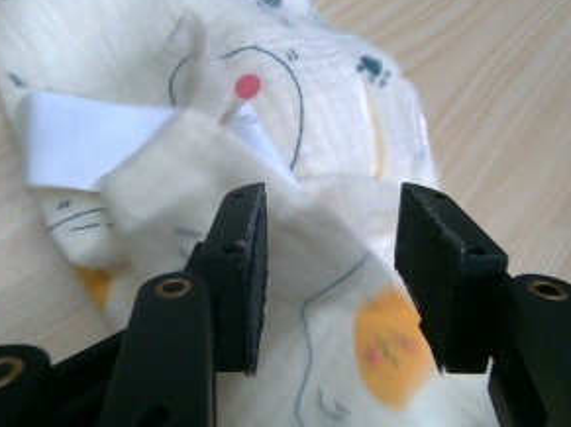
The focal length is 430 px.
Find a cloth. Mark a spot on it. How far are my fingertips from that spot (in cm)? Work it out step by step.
Where the fingertips would meet: pixel (332, 220), depth ≈ 11.4 cm
Cloth: pixel (118, 30), depth ≈ 15.8 cm
Forward = object depth − fingertip depth = 15.8 − 11.4 = 4.4 cm
Right of the fingertips ≈ -7.6 cm
Down from the fingertips ≈ -6.8 cm
Distance = √(forward² + right² + down²) = √(4.4² + (-7.6)² + (-6.8)²) = 11.1 cm
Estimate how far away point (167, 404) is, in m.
0.05
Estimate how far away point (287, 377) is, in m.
0.10
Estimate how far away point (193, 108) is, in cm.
13.1
